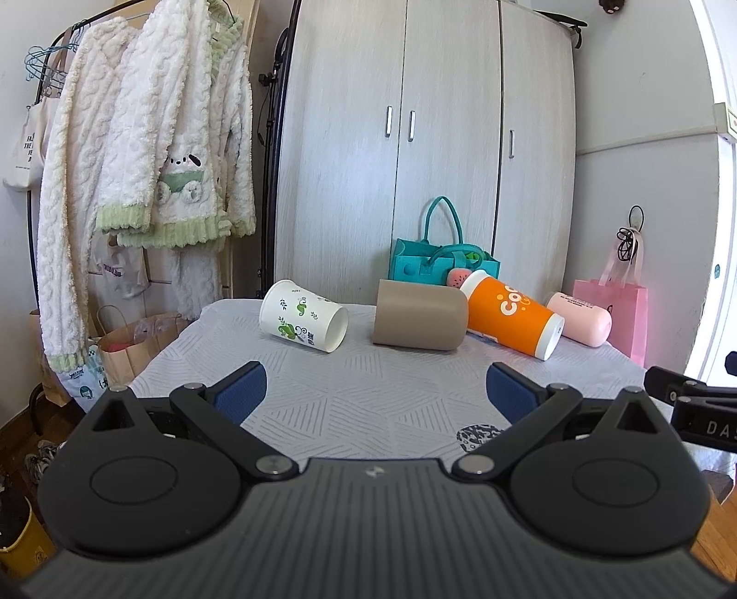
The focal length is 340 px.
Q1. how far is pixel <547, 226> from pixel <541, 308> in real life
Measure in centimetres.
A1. 88.3 centimetres or so.

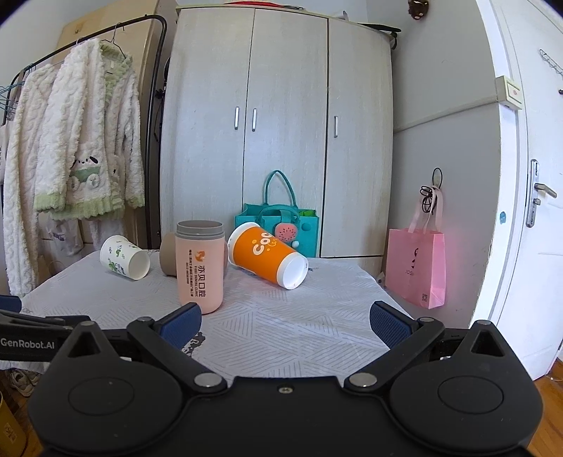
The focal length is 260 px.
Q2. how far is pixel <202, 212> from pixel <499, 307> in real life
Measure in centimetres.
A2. 117.2 centimetres or so.

